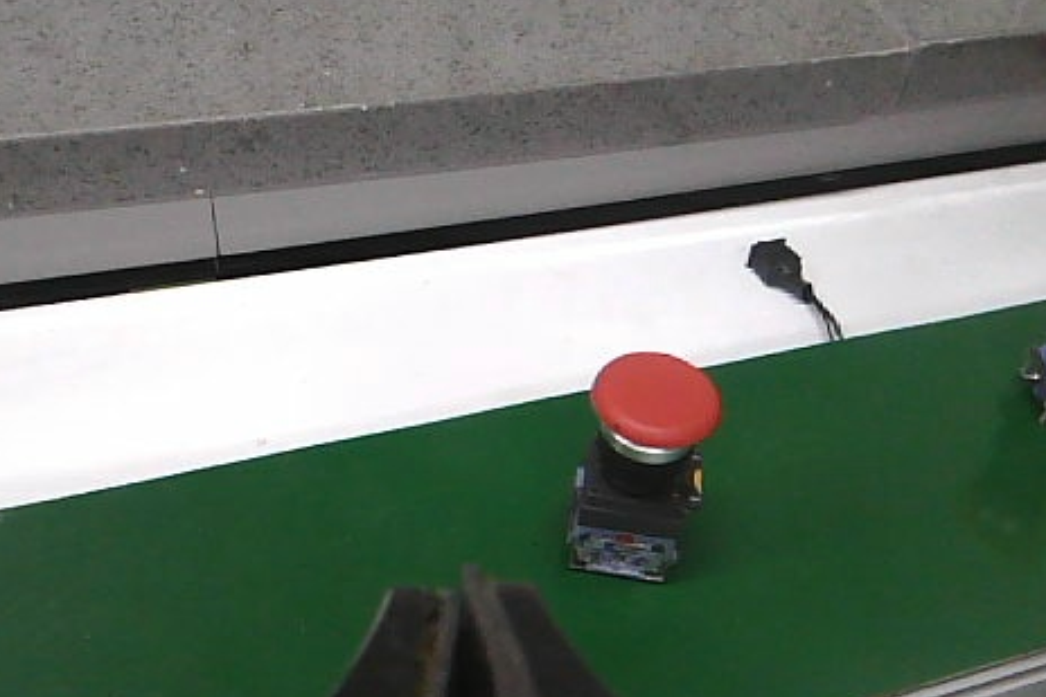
[request] the red button broader than 26 millimetres
[reply] yes
